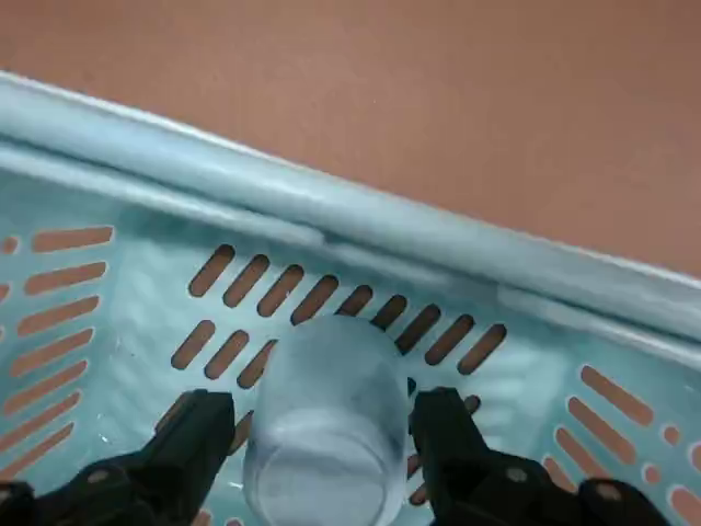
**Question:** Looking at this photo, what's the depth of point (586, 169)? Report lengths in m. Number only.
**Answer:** 0.213

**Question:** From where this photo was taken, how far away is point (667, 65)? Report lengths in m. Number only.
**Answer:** 0.205

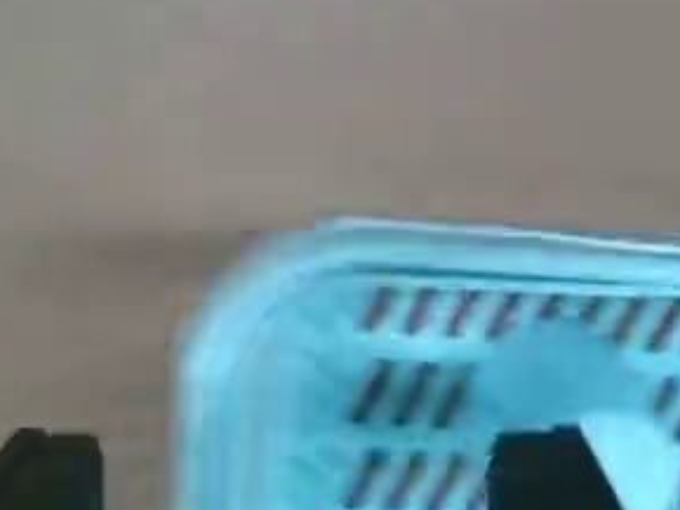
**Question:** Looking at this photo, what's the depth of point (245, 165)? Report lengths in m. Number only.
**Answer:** 0.389

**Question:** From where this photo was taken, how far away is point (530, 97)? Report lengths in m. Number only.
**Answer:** 0.387

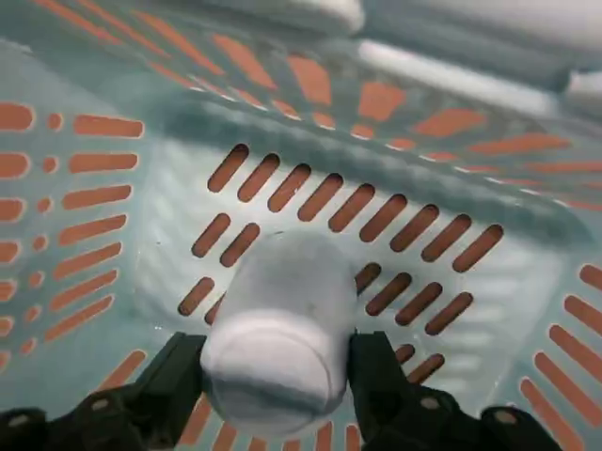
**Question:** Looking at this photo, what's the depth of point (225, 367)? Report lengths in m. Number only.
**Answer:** 0.119

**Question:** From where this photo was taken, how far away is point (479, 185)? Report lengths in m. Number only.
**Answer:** 0.193

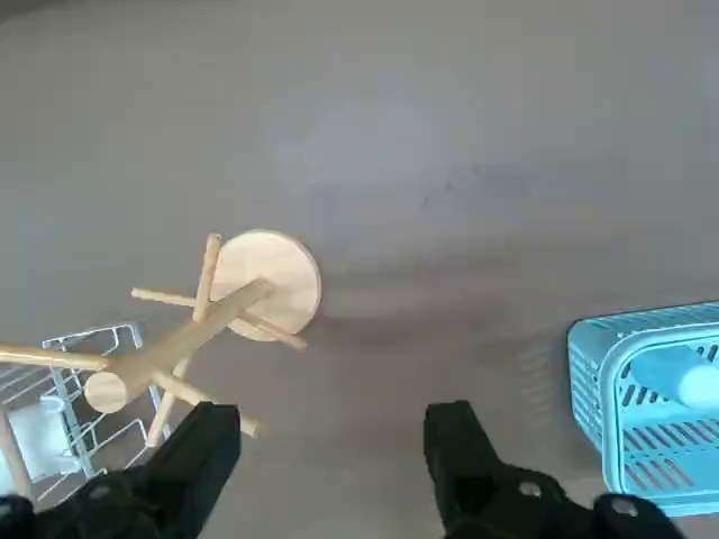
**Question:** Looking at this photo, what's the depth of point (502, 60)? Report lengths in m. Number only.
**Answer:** 0.530

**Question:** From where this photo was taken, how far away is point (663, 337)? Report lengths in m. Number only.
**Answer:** 0.423

